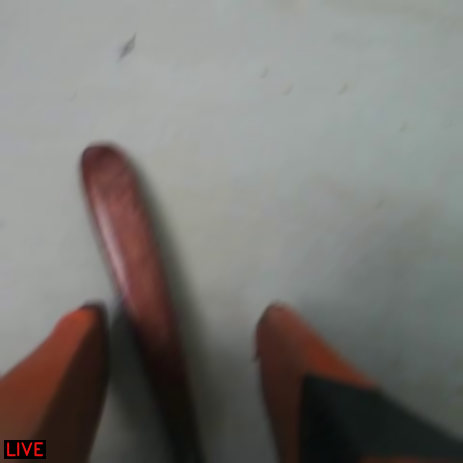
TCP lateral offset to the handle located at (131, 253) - 0.015 m left
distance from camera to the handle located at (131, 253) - 0.121 m
